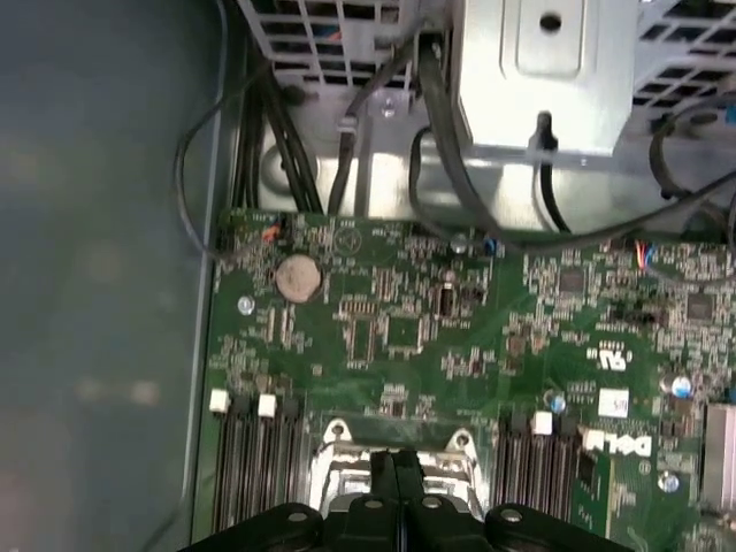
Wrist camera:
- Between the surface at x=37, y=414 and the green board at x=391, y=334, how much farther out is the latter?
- 3.9 inches, approximately.
